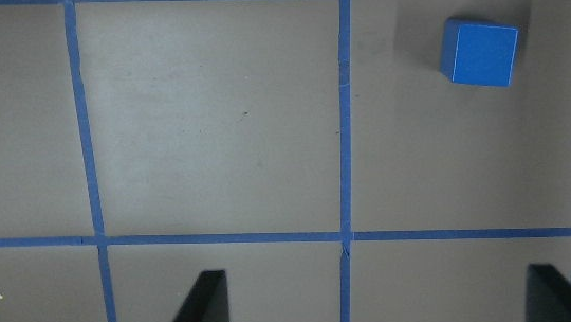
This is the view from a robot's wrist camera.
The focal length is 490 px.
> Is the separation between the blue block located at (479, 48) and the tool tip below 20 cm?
no
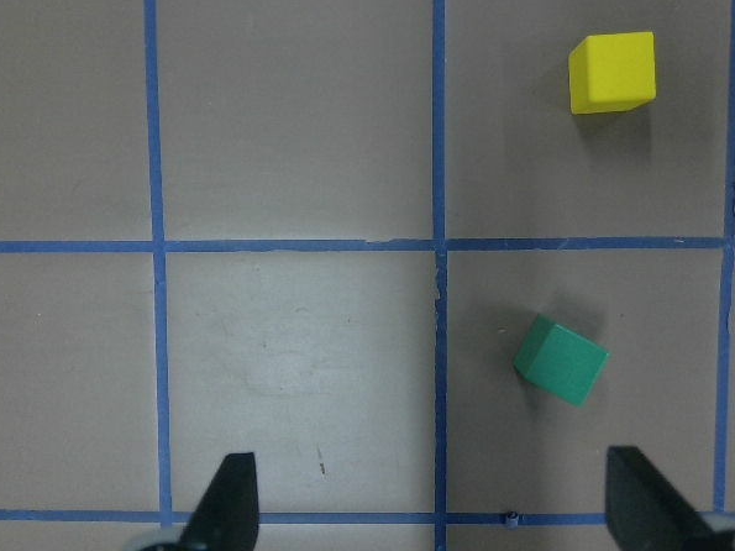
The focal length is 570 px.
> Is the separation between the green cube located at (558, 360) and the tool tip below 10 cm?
no
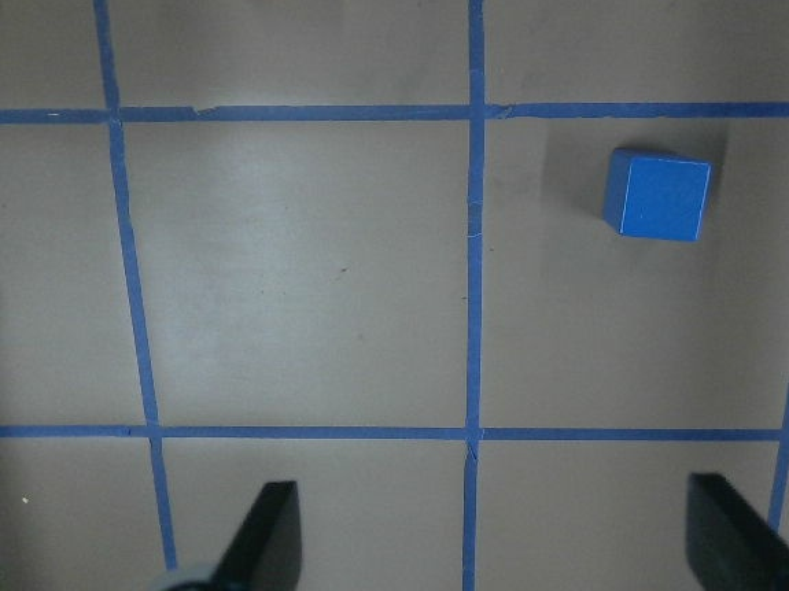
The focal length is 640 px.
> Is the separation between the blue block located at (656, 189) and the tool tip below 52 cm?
yes
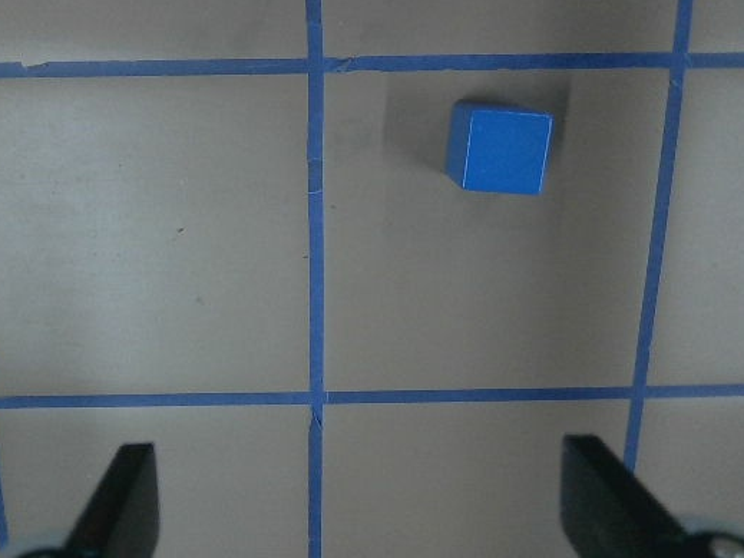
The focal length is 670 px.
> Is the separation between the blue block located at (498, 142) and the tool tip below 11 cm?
no
